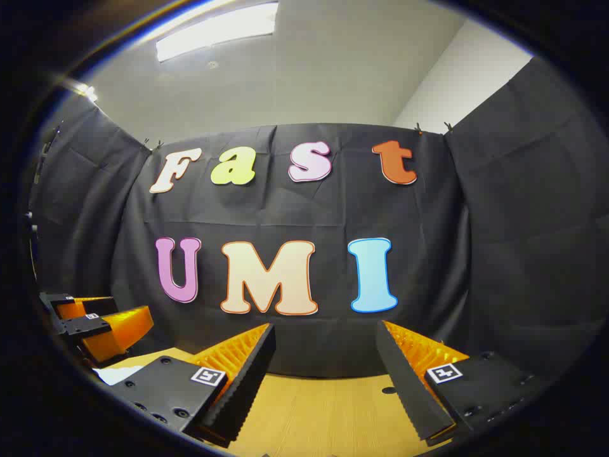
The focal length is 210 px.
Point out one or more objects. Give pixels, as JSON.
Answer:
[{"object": "tabletop", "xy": [327, 412]}]

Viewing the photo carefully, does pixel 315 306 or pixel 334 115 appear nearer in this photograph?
pixel 315 306

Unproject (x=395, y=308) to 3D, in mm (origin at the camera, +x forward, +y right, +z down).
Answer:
(661, 340, 348)

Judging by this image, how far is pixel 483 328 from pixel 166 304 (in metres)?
1.432

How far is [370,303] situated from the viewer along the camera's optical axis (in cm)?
67.4

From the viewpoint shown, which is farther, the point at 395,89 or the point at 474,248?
the point at 395,89

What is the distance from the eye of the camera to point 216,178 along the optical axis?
899 mm

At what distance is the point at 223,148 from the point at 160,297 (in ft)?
2.997

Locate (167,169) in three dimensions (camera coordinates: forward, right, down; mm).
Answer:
(951, -821, -391)

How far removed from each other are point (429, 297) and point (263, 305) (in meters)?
0.662

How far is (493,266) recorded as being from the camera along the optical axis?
567 millimetres

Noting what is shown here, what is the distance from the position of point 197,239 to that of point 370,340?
822 mm

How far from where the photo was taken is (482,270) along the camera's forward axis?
24.59 inches

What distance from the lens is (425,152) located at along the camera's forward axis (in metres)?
0.878

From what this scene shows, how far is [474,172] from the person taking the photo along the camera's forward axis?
708mm

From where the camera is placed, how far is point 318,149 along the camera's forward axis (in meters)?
0.914

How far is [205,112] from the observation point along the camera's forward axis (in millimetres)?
1923

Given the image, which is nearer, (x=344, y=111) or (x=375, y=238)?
(x=375, y=238)
